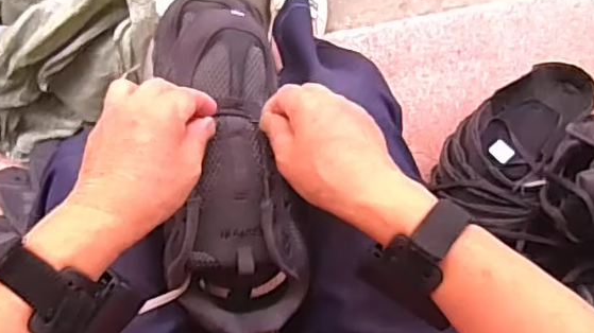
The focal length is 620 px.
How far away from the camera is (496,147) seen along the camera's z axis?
0.86 m

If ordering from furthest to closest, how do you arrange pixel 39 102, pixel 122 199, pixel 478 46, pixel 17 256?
pixel 478 46, pixel 39 102, pixel 122 199, pixel 17 256

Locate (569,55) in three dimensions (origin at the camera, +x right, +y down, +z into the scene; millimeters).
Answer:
(426, -174, 955)

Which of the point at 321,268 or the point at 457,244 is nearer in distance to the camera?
the point at 457,244

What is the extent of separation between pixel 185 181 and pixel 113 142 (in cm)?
4.7

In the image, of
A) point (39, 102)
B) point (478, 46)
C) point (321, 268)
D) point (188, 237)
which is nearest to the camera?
point (188, 237)

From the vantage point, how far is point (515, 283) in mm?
322

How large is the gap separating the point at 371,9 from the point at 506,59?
22.5 cm

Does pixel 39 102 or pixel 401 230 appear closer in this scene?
pixel 401 230

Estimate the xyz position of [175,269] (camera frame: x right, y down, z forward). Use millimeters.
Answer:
(-86, 73, 442)

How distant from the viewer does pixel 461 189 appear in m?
0.81

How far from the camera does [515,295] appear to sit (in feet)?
1.05

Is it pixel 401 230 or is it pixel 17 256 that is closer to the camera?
pixel 17 256

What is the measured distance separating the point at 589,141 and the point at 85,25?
617 millimetres

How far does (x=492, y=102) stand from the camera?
869 millimetres

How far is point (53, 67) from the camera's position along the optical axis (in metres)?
0.79

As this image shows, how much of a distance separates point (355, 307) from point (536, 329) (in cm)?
16.9

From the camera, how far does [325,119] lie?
391mm

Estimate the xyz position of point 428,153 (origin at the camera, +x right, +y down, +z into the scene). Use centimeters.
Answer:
(20.3, -2.0, 94.7)

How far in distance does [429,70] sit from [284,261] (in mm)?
583

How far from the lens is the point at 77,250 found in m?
0.32

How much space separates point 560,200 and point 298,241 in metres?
0.44

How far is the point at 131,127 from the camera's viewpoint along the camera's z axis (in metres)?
0.36
